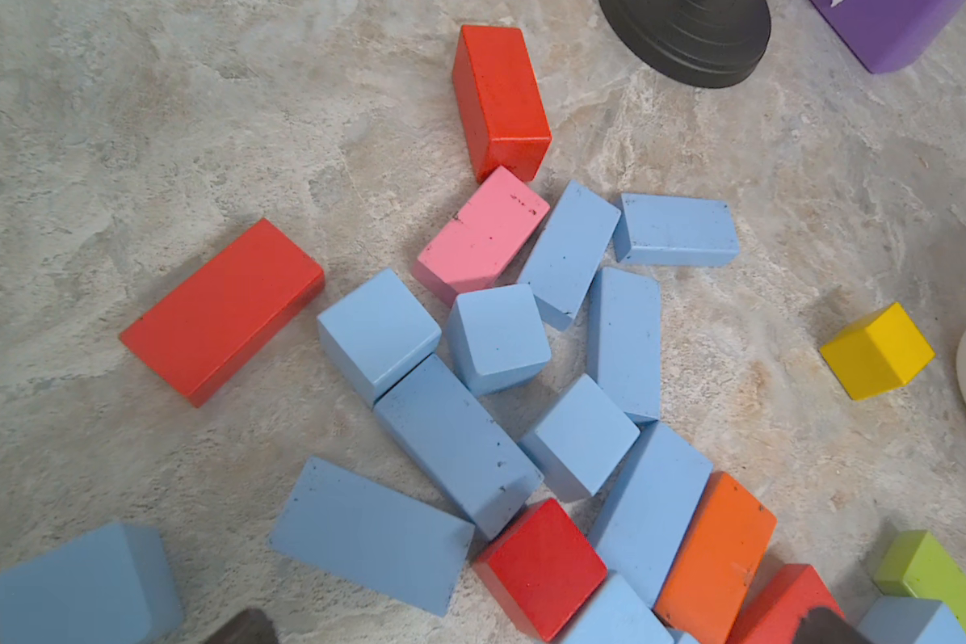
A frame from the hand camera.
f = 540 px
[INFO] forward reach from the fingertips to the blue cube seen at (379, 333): 9.3 cm
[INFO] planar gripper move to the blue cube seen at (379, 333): 5.2 cm to the left / 0.4 cm up
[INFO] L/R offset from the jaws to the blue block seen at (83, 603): 11.1 cm to the left
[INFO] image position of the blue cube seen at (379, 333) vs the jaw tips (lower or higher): higher
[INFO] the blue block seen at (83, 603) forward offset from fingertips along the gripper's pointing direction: 2.6 cm
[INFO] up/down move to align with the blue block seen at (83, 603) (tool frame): 3.0 cm down
